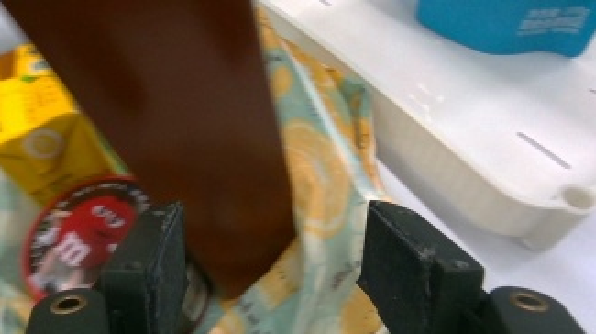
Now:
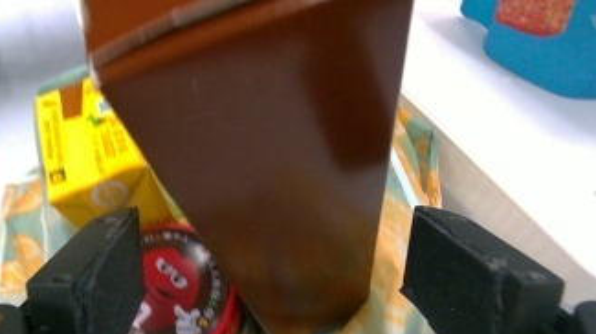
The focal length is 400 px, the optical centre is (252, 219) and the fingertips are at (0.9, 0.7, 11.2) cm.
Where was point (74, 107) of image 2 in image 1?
[7, 69]
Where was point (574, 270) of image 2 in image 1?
[496, 196]
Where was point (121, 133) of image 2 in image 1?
[53, 87]
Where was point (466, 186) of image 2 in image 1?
[398, 135]
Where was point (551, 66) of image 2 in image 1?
[475, 27]
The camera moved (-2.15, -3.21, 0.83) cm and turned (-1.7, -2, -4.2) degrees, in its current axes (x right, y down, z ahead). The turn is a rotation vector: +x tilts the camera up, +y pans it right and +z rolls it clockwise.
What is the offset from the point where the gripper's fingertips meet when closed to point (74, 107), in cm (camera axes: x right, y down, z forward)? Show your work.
In image 1: (7, 69)
Lens distortion: small
Without the rotation = (7, 69) rotated by (1.7, 2, 4.2) degrees = (35, 41)
Parallax in y = 41 - 107 = -66 px
Pixels from centre = 41 - 219 = -178 px
Depth = (focal length × move down - pixels from centre × move ahead) / parallax = (400 × (-3.21) - (-178) × 0.83) / (-66) = (-1284 - (-147.74)) / (-66) = -1136.26 / (-66) = 17.2 cm
Right of the camera = (x - centre x) × depth / focal length = (74 - 252) × 17.2 / 400 = -7.7 cm
Down from the camera = (y - centre y) × depth / focal length = (107 - 219) × 17.2 / 400 = -4.8 cm
From the fingertips = (right, down, depth) - fingertips = (-7.7, -4.8, 17.2) - (0.9, 0.7, 11.2) = (-8.6, -5.5, 6.0) cm
Is that point where the fingertips would close? no
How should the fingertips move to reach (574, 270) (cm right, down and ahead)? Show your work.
In image 1: (496, 196)
Lens distortion: small
Without the rotation = (496, 196) rotated by (1.7, 2, 4.2) degrees = (517, 202)
Parallax in y = 202 - 270 = -68 px
Pixels from centre = 202 - 219 = -17 px
Depth = (focal length × move down - pixels from centre × move ahead) / parallax = (400 × (-3.21) - (-17) × 0.83) / (-68) = (-1284 - (-14.11)) / (-68) = -1269.89 / (-68) = 18.7 cm
Right of the camera ≈ 15.3 cm
Down from the camera ≈ 2.4 cm
From the fingertips = (right, down, depth) - fingertips = (15.3, 2.4, 18.7) - (0.9, 0.7, 11.2) = (14.4, 1.7, 7.5) cm
Is that point where the fingertips would close? no
